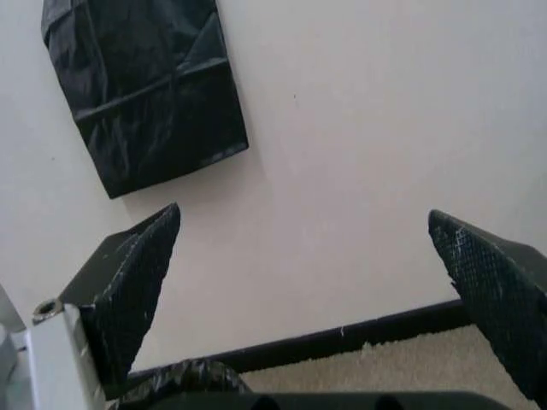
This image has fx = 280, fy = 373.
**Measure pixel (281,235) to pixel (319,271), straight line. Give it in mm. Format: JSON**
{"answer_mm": 102}

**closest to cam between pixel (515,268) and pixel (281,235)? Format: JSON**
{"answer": "pixel (515,268)"}

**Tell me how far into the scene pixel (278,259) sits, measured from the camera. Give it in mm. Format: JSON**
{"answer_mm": 591}

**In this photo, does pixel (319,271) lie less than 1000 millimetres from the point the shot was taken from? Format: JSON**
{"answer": true}

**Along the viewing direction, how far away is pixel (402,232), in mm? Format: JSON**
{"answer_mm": 546}

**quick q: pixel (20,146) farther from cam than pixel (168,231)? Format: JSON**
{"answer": true}

